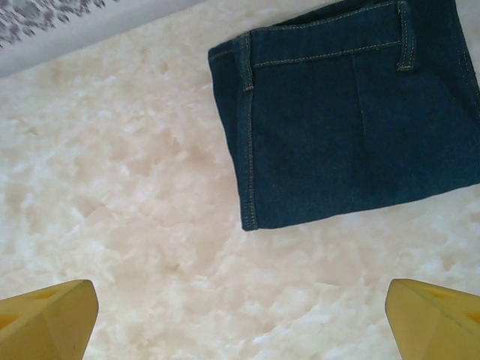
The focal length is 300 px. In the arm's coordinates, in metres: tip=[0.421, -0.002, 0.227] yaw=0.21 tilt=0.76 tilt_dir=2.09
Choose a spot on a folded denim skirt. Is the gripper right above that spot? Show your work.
Folded denim skirt: at (352, 120)
Spot straight below the gripper: (300, 272)
Error right in the image ≈ 0.060 m
Error up in the image ≈ 0.138 m
Image right, in the arm's axes = (cos(yaw), sin(yaw)) = (cos(0.21), sin(0.21)) = (0.978, 0.208)
Image up, in the arm's axes = (-sin(yaw), cos(yaw)) = (-0.208, 0.978)
Move = error right · image right + error up · image up = 0.060 · (0.978, 0.208) + 0.138 · (-0.208, 0.978) = (0.030, 0.147) m
New position = tip + move = (0.421, -0.002) + (0.030, 0.147) = (0.451, 0.145) m
Length of the move = √(0.030² + 0.147²) = 0.150 m
Lined up (within 0.02 m)? 0.150 ≥ 0.02, so no
